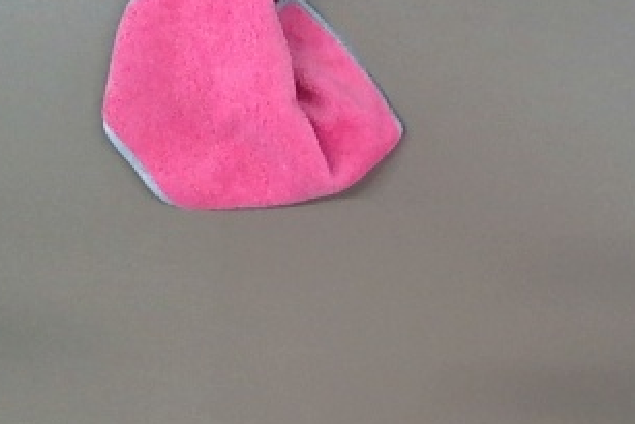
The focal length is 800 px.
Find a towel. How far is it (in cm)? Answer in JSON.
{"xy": [240, 106], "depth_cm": 51.5}
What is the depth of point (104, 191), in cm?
55.7
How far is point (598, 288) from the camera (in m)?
0.586
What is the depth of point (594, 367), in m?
0.605
